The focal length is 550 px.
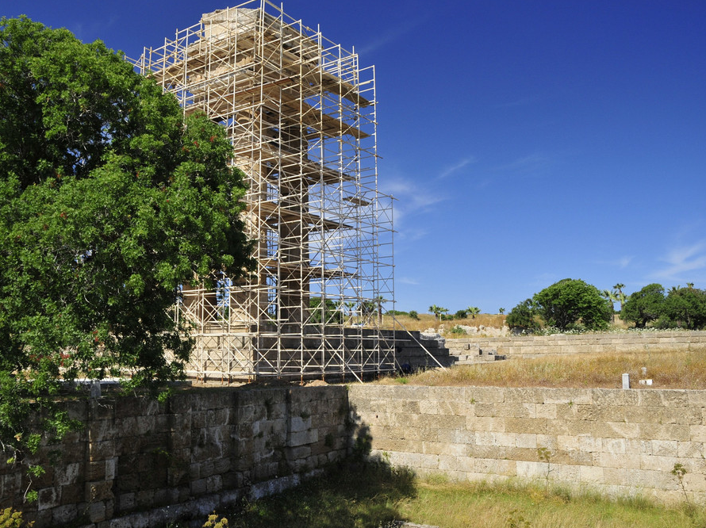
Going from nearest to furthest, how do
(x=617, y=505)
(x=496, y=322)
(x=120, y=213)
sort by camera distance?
1. (x=120, y=213)
2. (x=617, y=505)
3. (x=496, y=322)

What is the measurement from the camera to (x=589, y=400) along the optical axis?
10.8 meters

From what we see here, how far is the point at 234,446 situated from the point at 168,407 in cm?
172

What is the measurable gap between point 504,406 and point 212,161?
7449 millimetres

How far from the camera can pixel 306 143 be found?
21.2m

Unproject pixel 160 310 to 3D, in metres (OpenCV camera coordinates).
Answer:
(-2.73, 0.66, 7.74)

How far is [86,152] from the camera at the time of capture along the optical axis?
8.55m

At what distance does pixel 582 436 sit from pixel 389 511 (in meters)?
3.96

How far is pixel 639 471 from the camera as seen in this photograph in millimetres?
10253

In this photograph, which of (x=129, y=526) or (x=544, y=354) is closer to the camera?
(x=129, y=526)

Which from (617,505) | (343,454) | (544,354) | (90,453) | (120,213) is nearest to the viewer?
(120,213)

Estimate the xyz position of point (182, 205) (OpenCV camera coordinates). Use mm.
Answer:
(-2301, -788, 7370)

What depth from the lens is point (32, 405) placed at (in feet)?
21.8

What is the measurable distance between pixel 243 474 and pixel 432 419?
416 cm

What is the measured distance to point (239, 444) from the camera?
1035 cm

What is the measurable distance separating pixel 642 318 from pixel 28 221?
61012 mm

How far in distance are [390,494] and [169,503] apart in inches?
169

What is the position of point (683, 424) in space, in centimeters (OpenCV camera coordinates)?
(580, 283, 1004)

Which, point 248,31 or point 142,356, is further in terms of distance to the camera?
point 248,31

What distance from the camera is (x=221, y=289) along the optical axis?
43.2ft

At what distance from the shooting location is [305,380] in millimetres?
17434

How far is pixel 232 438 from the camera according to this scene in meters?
10.4

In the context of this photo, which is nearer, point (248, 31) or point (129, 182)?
point (129, 182)
